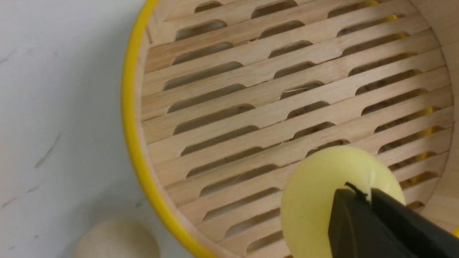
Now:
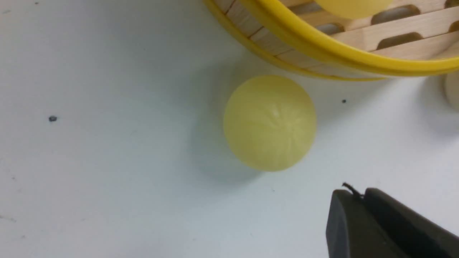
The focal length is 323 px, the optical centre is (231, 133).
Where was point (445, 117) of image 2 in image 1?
out of view
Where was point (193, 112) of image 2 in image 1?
out of view
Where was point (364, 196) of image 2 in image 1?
on the gripper
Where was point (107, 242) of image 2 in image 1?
out of view
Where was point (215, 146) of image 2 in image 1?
out of view
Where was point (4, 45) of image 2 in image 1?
out of view
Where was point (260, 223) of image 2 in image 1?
out of view
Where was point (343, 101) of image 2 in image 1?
out of view
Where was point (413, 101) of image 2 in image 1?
out of view
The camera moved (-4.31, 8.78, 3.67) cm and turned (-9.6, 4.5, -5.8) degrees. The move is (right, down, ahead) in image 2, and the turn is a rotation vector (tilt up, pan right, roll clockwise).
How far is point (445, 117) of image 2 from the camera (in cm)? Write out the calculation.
Match in image 1: out of view, so can't triangulate
Estimated depth: about 23.0 cm
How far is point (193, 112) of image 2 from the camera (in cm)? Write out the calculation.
Match in image 1: out of view, so can't triangulate
Estimated depth: about 19.6 cm
